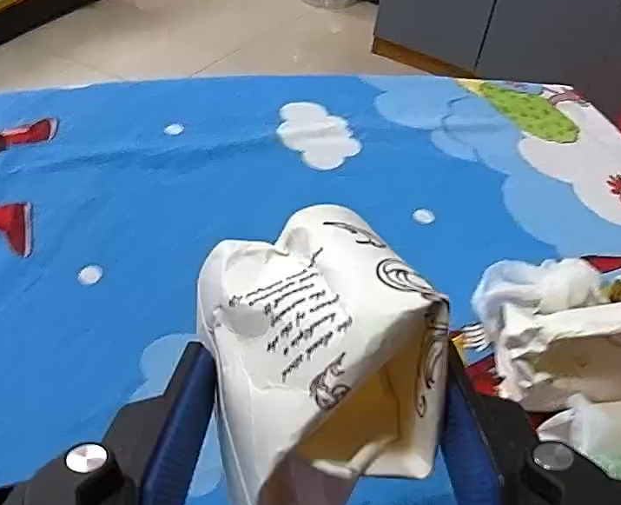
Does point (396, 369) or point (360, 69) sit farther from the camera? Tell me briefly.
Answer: Of point (396, 369) and point (360, 69), the one with the larger depth is point (360, 69).
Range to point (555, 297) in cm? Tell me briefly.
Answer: Relative to the camera, point (555, 297) sits at a depth of 26.9 centimeters.
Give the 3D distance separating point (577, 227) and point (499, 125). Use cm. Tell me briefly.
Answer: The distance of point (577, 227) from point (499, 125) is about 13.1 centimeters.
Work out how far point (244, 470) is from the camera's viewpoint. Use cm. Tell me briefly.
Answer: The z-distance from the camera to point (244, 470) is 10.0 centimeters.
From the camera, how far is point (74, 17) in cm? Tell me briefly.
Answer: In this image, the depth of point (74, 17) is roughly 191.3 centimeters.
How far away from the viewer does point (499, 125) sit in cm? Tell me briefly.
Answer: Point (499, 125) sits 44.2 centimeters from the camera.
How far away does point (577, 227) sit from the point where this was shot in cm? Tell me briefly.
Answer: The range from the camera to point (577, 227) is 35.6 centimeters.
